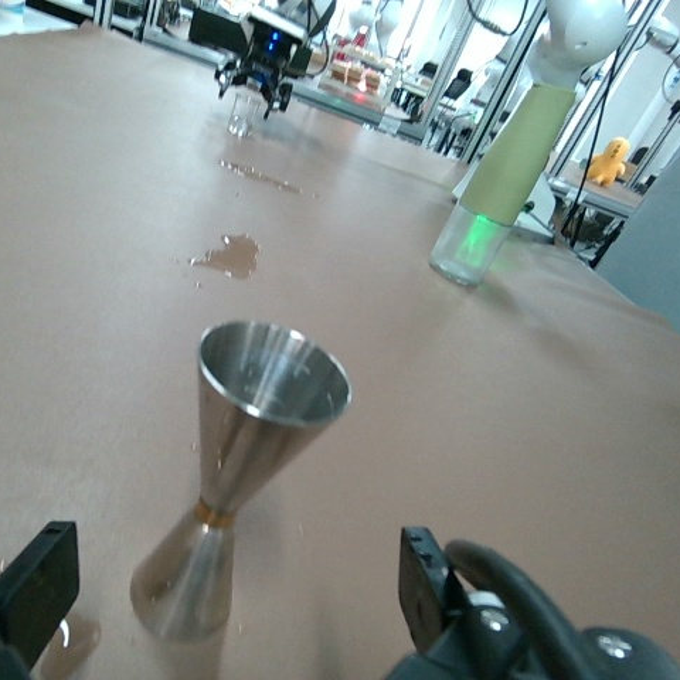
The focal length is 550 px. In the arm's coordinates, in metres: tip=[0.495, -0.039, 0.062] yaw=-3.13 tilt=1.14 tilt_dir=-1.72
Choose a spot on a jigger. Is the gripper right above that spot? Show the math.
Jigger: pixel (238, 478)
Spot straight below the gripper: (187, 674)
Gap right in the image ≈ -0.005 m, after correcting for the viewing angle (in raw pixels, the point is right of the landing spot)
Gap up in the image ≈ 0.016 m
Image right, in the arm's axes = (cos(yaw), sin(yaw)) = (cos(-3.13), sin(-3.13)) = (-1.000, -0.012)
Image up, in the arm's axes = (-sin(yaw), cos(yaw)) = (0.012, -1.000)
Move = gap right × image right + gap up × image up = -0.005 × (-1.000, -0.012) + 0.016 × (0.012, -1.000) = (0.005, -0.016) m
New position = tip + move = (0.495, -0.039) + (0.005, -0.016) = (0.500, -0.055) m
Distance to move = √(0.005² + (-0.016)²) = 0.017 m
Lined up (within 0.02 m)? 0.017 < 0.02, so yes
